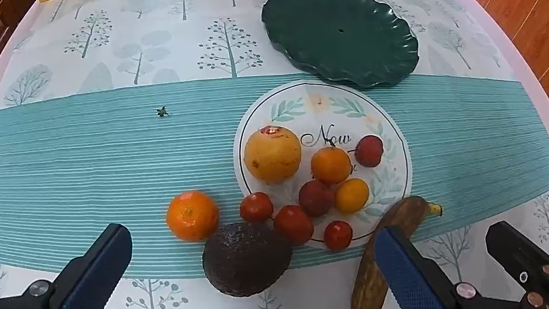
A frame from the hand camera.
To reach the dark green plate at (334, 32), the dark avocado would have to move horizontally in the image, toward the right.
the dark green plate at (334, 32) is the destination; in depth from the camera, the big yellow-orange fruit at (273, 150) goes farther
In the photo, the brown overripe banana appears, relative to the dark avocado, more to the right.
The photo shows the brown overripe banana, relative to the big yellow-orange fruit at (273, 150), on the right.
